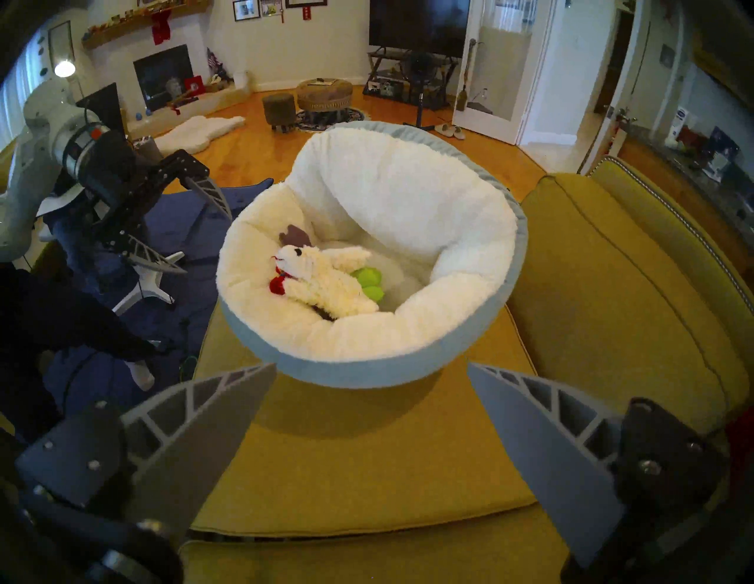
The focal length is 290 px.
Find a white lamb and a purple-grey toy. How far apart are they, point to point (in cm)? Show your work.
White lamb: at (326, 281), depth ≈ 39.9 cm
Purple-grey toy: at (294, 235), depth ≈ 54.7 cm
Offset across the image ≈ 12.5 cm
Depth offset = 54.7 − 39.9 = 14.8 cm
Straight-line distance = √(offset across the image² + depth offset²) = √(12.5² + 14.8²) = 19.4 cm
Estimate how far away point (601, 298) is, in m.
0.457
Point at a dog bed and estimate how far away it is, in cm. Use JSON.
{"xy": [468, 342], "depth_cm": 35.9}
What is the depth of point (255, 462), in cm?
41.8
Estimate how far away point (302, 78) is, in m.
3.999
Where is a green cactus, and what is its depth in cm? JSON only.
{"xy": [370, 281], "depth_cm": 48.8}
